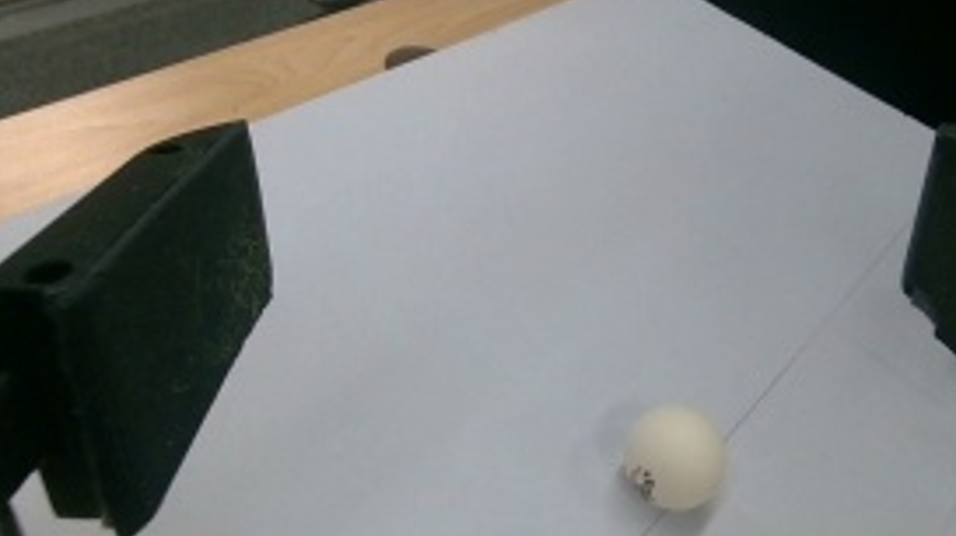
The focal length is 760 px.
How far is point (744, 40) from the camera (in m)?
0.619
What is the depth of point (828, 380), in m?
0.376
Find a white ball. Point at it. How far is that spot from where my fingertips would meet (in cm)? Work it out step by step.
Where the fingertips would meet: at (572, 194), depth ≈ 10.8 cm
White ball: at (677, 443), depth ≈ 28.9 cm
Ahead = object depth − fingertip depth = 28.9 − 10.8 = 18.1 cm
Right of the fingertips ≈ 4.8 cm
Down from the fingertips ≈ 8.7 cm
Distance = √(ahead² + right² + down²) = √(18.1² + 4.8² + 8.7²) = 20.6 cm
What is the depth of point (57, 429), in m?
0.066
